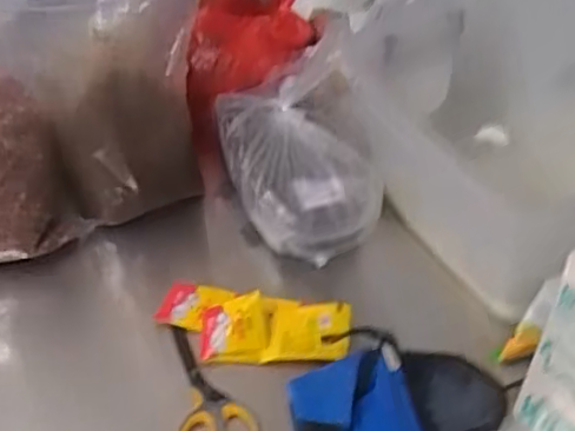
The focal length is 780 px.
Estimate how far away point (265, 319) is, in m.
0.788
